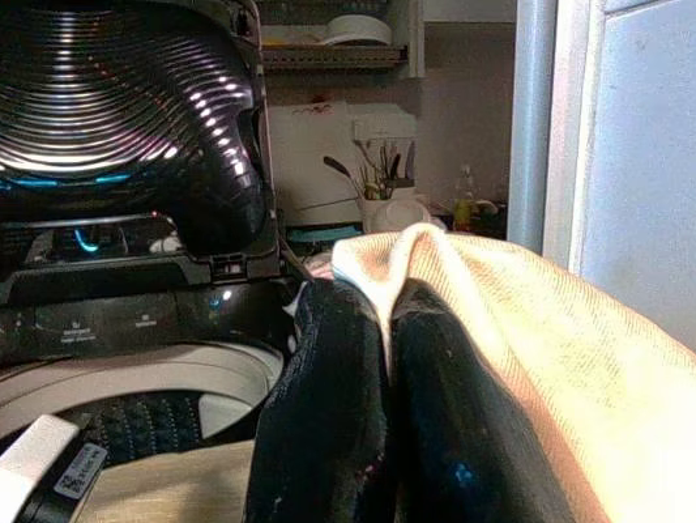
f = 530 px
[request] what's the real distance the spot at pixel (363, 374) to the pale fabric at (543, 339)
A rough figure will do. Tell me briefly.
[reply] ~5 cm
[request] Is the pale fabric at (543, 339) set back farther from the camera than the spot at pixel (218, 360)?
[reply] No.
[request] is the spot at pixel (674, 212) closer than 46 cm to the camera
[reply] Yes.
